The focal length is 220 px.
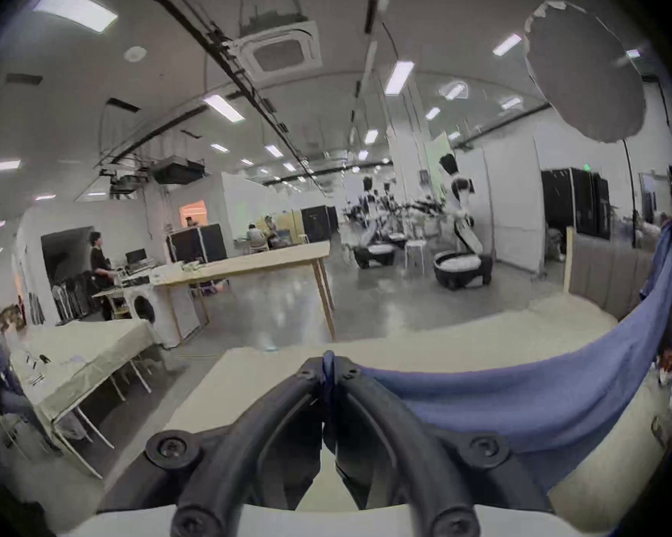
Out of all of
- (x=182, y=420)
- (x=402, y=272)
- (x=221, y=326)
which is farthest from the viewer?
(x=402, y=272)

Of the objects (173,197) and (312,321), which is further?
(173,197)

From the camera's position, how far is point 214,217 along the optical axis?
6.081m

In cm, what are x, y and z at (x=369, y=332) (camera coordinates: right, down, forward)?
(29.7, 56.6, 185.0)

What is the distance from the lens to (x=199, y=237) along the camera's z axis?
10.766 ft

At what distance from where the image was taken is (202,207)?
6026 millimetres

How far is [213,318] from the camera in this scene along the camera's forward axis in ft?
8.382

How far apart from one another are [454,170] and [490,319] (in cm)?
192.4

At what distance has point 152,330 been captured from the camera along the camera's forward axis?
122.5 cm

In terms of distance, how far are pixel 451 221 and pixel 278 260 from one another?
195.7 centimetres

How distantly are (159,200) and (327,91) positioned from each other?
6.517 metres

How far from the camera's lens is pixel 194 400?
0.631 meters

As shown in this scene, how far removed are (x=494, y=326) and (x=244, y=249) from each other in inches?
262.40

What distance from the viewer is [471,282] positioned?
2184 millimetres

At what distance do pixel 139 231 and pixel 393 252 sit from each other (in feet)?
24.788

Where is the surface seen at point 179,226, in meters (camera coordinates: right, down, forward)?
(-5.462, -1.473, 6.227)

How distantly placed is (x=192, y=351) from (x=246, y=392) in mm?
1573

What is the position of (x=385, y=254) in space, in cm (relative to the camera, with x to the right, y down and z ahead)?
(82.9, -24.0, 360.8)

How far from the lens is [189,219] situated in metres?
6.076

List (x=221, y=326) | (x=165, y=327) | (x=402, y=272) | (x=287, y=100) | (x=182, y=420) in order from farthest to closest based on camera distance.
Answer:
(x=287, y=100) → (x=402, y=272) → (x=221, y=326) → (x=165, y=327) → (x=182, y=420)

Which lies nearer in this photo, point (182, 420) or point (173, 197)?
point (182, 420)

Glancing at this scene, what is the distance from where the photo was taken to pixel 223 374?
0.799 meters

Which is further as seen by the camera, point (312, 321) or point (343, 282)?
point (343, 282)
